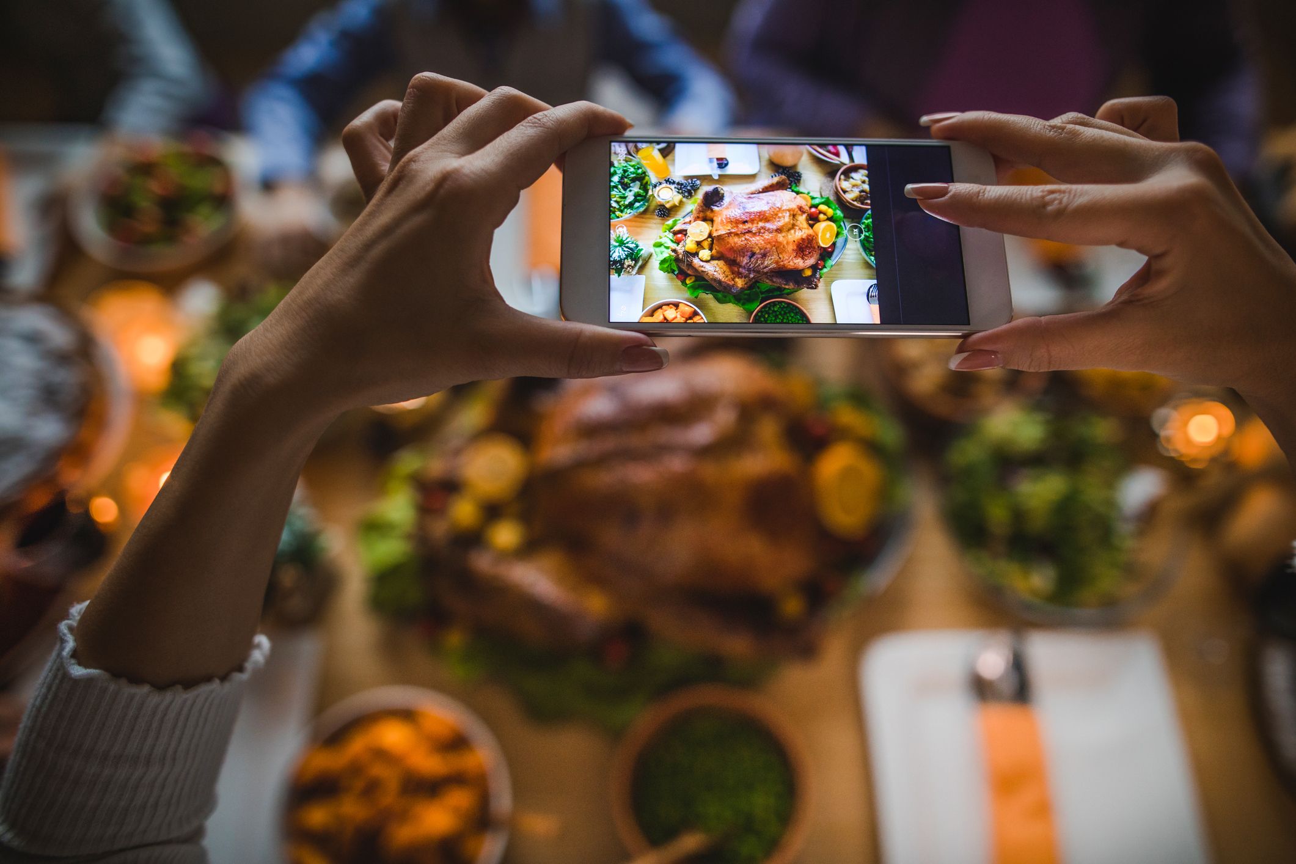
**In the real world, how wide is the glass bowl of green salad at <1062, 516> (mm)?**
211 mm

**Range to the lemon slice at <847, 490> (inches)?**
I'd estimate 25.6 in.

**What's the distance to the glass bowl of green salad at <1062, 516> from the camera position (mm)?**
638 mm or so.

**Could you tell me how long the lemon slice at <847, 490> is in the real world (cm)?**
It comes to about 8.2 cm.

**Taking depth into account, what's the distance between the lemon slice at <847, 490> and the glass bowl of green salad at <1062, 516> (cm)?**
The distance is about 17.3 cm.

